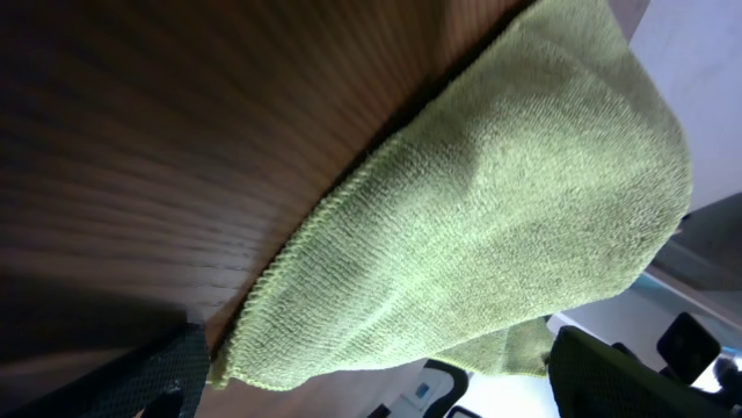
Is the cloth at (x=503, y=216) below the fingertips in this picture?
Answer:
No.
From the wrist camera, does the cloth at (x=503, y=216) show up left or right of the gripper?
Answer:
Right.
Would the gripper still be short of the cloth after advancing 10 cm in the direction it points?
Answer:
No.
